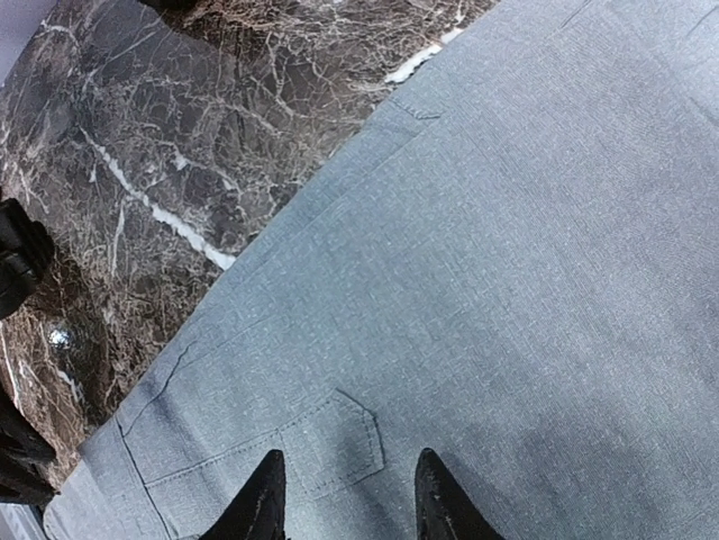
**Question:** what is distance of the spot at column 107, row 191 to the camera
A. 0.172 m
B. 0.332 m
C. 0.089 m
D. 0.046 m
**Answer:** A

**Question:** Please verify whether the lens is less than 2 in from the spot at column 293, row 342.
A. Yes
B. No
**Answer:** B

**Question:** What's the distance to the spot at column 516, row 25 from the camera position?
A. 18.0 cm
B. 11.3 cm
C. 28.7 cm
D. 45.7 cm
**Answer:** B

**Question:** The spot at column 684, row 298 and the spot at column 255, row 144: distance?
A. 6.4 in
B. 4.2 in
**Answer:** A

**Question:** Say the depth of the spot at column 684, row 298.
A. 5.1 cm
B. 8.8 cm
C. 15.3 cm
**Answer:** B

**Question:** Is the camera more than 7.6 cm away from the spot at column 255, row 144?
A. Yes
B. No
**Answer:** A

